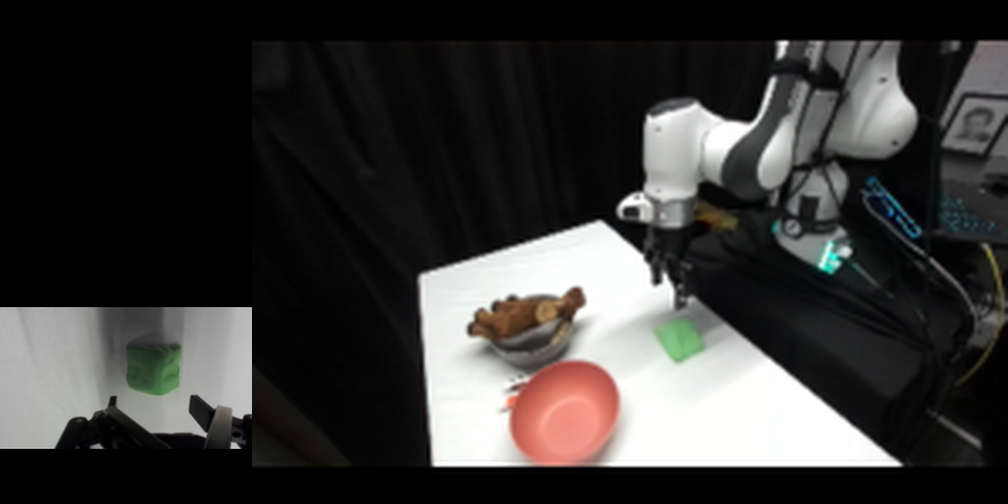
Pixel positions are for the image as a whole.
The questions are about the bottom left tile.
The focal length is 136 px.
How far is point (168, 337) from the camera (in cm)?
23.8
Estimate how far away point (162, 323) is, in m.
0.231
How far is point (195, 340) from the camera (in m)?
0.242
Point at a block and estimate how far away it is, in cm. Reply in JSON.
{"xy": [153, 368], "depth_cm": 21.3}
